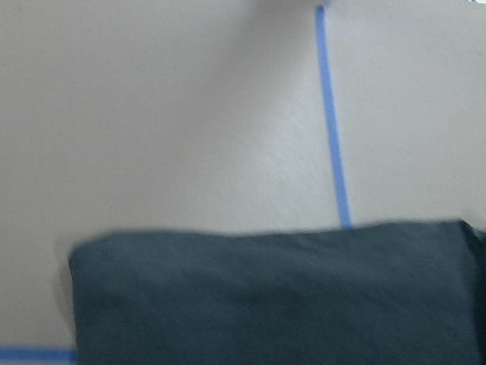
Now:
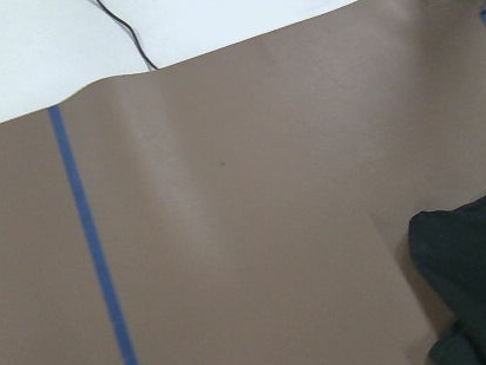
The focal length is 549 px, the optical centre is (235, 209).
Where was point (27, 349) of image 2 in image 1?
out of view
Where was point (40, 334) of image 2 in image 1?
out of view
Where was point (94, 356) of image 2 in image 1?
out of view
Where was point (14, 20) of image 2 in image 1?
out of view
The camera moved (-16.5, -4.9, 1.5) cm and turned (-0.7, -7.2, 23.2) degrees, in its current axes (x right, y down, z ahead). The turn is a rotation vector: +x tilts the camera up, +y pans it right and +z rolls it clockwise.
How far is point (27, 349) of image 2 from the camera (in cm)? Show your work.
Match in image 1: out of view, so can't triangulate
Estimated depth ≈ 40.3 cm
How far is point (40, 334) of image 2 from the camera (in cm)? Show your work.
Match in image 1: out of view, so can't triangulate
Estimated depth ≈ 40.7 cm
